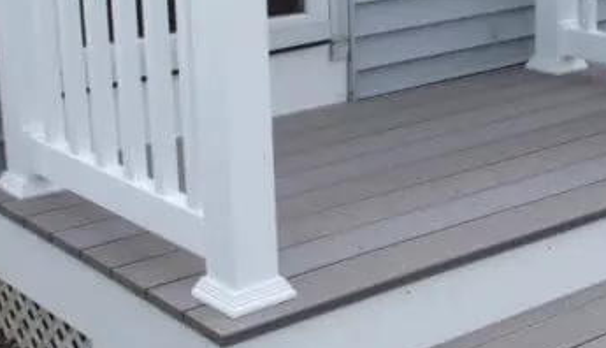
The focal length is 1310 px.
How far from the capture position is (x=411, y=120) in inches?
154

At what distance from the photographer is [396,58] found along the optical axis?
4.23m

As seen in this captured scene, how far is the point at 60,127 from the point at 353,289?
3.16ft

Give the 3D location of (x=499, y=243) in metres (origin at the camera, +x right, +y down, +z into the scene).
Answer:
(0.44, 0.15, 2.89)

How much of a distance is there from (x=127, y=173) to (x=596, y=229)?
3.62 ft

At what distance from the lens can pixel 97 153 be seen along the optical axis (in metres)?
3.09

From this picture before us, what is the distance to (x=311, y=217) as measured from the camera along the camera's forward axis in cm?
310

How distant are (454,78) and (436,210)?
1.36m

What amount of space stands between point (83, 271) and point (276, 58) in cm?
116

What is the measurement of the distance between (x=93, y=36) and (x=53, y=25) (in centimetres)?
17

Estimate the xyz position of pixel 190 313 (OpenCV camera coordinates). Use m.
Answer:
(-0.22, 0.27, 2.61)

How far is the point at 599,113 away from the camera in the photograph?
3.87 meters

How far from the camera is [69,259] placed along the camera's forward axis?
3.10 m

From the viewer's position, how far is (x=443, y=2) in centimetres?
430

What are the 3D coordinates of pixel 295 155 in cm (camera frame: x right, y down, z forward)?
(-2, -5, 363)

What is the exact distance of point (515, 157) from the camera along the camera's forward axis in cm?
349

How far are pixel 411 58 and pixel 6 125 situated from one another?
144 centimetres

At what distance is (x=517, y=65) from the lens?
453cm
